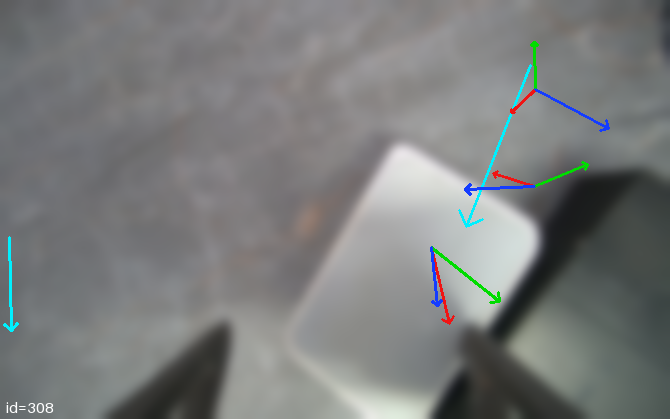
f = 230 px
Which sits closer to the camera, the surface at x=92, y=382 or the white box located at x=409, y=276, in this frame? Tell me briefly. The white box located at x=409, y=276 is nearer the lens.
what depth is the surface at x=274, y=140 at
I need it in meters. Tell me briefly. 0.135 metres or so.
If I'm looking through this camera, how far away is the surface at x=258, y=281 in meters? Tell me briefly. About 0.137 metres.
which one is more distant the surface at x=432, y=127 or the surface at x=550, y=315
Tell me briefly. The surface at x=432, y=127, by depth.
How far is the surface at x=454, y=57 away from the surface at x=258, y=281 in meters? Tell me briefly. My estimate is 0.154 metres.
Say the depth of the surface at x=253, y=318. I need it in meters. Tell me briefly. Its depth is about 0.137 metres.
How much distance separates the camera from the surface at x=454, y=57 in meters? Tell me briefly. 0.120 metres or so.
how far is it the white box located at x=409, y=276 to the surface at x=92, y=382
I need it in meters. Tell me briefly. ~0.215 metres
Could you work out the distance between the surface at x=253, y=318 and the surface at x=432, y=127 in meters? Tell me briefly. My estimate is 0.140 metres.
